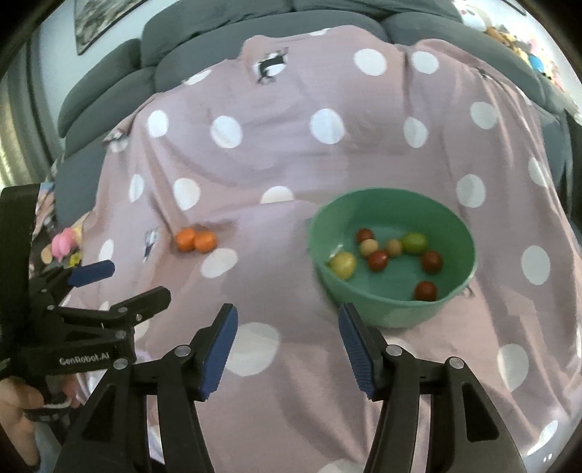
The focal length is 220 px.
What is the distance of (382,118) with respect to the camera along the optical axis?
365 millimetres

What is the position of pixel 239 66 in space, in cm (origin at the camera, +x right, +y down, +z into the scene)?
(-10.5, -37.7, 34.3)

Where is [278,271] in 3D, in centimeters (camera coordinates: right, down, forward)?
(-1.6, 3.1, 30.8)

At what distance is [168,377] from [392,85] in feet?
1.71

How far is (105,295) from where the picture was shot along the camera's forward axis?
1.171 feet

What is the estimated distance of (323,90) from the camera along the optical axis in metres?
0.34

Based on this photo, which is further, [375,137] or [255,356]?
[375,137]

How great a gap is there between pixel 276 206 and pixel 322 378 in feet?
1.02

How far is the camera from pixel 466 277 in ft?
0.58

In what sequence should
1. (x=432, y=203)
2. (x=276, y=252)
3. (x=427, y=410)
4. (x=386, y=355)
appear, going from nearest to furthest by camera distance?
(x=386, y=355) < (x=427, y=410) < (x=432, y=203) < (x=276, y=252)

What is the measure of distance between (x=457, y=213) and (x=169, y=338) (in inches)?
20.03

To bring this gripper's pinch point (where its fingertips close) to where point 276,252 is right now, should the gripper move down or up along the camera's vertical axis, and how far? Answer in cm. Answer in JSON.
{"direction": "up", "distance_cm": 3.0}

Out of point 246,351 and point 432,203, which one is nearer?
point 246,351

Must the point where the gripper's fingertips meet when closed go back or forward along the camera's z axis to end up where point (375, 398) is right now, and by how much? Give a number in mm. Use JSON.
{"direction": "back", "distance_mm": 66}

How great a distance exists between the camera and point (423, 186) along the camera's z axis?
386mm

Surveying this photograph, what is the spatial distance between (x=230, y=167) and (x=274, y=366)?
0.38m

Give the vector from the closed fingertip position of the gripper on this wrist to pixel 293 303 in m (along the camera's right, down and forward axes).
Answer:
(0.003, 0.025, 0.119)

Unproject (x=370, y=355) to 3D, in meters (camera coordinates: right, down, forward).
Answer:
(0.031, 0.041, 0.075)

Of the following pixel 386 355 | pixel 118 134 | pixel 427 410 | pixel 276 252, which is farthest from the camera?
pixel 118 134

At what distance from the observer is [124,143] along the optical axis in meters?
0.45

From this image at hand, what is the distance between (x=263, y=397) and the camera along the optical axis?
176mm

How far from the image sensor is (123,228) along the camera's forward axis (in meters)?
0.44

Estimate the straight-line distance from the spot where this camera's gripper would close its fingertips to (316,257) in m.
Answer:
0.10

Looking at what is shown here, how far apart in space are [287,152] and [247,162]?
3.25 inches

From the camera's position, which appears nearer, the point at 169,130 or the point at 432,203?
the point at 432,203

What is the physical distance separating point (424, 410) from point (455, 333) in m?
0.10

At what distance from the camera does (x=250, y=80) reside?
1.150 ft
